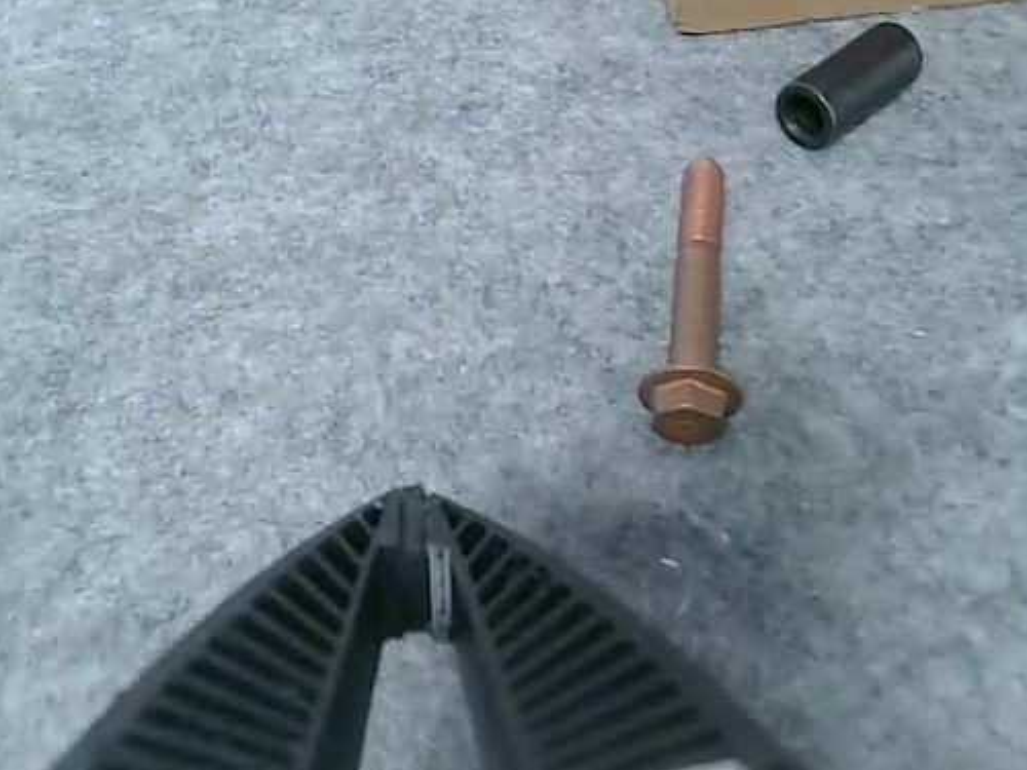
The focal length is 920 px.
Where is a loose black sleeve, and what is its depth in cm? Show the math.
Location: (849, 85)
Opposite edges: (828, 55), (870, 116)
Span in pixels = sqrt((870 - 828)**2 + (116 - 55)**2) = 74 px
Actual span ~ 1.8 cm
Depth = focal length * actual span / span in pixels = 920 * 1.8 / 74 = 22.4 cm
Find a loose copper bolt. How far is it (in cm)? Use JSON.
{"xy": [695, 306], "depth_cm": 20.1}
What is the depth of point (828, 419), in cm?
19.7
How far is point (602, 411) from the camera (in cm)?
20.1
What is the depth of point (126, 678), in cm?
17.7
